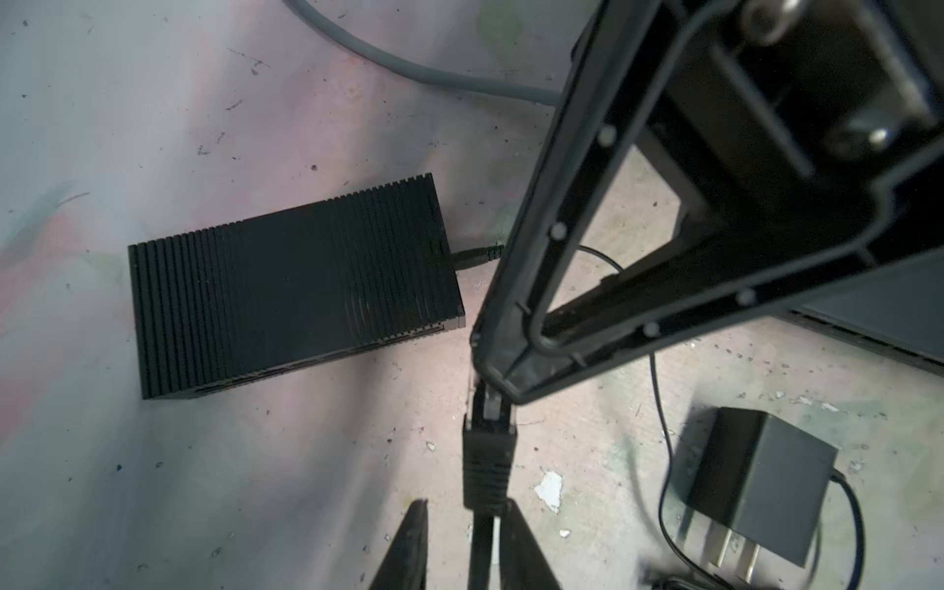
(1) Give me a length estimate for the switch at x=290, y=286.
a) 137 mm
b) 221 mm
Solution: a
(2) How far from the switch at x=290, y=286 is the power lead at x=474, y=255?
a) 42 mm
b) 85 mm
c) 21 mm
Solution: b
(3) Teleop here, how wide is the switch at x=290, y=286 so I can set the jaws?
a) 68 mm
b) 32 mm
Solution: a
